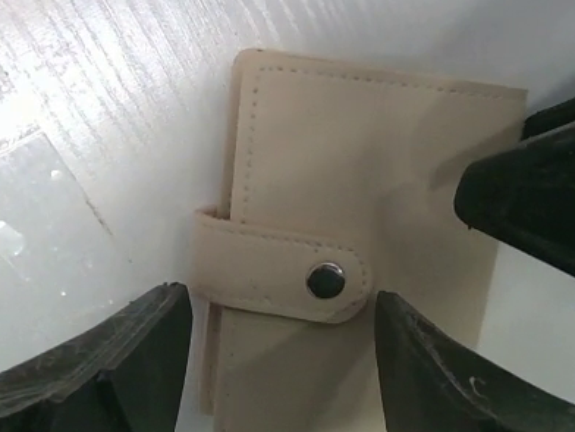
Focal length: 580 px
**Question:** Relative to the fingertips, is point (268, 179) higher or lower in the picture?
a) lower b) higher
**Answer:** b)

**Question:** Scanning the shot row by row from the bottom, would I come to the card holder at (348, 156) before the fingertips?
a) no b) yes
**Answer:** a)

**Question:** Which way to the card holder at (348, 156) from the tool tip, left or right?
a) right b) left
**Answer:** a)

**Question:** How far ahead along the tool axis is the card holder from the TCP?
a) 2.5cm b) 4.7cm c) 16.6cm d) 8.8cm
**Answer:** a)

